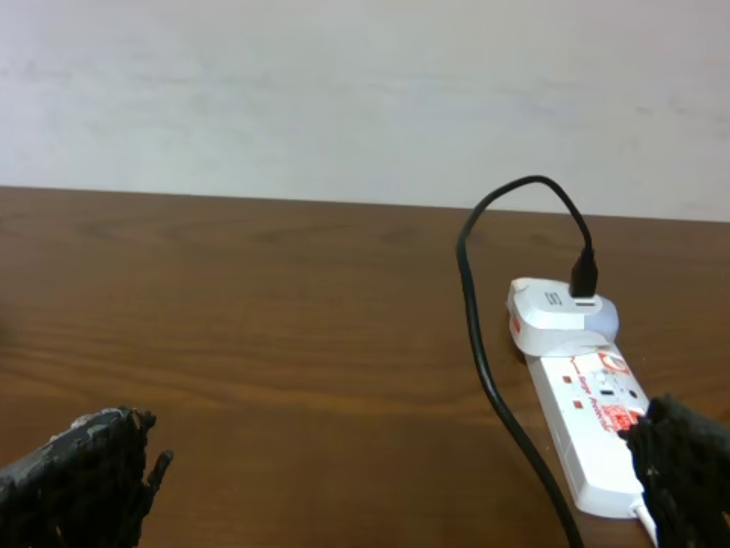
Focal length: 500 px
Figure out the distance from the fingertips to the white adaptor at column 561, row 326. Measure in metres. Just the number.
=> 0.266
